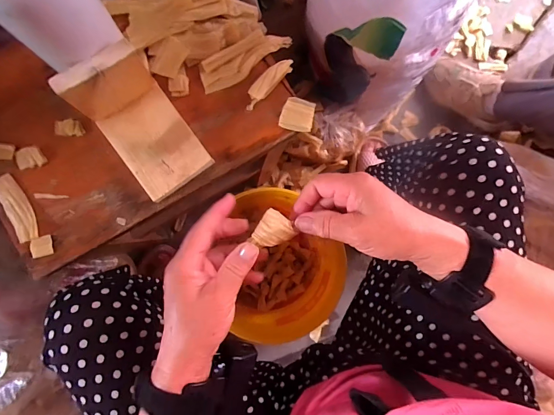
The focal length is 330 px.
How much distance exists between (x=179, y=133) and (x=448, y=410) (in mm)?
347

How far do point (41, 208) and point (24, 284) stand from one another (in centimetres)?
16.4

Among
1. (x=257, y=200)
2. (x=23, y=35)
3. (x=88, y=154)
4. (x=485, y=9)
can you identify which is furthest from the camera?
(x=485, y=9)

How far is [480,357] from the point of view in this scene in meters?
0.346

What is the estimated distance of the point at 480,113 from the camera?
0.799 m

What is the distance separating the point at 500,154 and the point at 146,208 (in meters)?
0.382

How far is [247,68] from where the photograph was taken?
1.246 ft

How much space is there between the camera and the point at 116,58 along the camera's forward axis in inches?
12.10

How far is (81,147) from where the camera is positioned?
0.367m

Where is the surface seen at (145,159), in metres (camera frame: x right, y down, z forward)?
(-0.140, -0.051, 0.355)

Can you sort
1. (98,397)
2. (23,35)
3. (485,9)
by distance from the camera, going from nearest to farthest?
(23,35), (98,397), (485,9)

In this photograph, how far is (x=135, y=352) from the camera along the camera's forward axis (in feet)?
1.083

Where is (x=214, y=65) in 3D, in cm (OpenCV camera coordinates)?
(-7.1, -16.1, 37.6)

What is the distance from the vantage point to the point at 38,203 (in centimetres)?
35.9

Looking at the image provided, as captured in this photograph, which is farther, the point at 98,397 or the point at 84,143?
the point at 84,143

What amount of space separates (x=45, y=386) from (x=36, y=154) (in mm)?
326

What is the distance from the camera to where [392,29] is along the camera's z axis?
48.2cm

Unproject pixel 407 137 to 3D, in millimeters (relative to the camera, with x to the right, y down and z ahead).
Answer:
(328, -175, 835)

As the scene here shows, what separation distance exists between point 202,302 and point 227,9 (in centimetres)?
31.8

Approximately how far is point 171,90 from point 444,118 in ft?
2.429

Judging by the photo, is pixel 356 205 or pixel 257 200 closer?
pixel 356 205

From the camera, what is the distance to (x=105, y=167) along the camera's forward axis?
36.6 cm

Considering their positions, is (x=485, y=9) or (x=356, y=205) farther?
(x=485, y=9)
